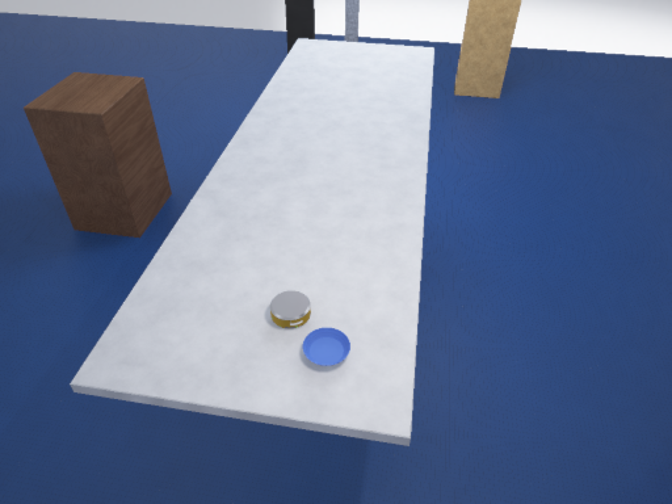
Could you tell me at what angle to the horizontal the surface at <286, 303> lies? 0°.
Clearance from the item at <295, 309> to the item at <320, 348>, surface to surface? 3.5 cm.
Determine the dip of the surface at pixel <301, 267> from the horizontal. 0°.
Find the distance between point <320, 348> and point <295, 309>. 9.9 cm.
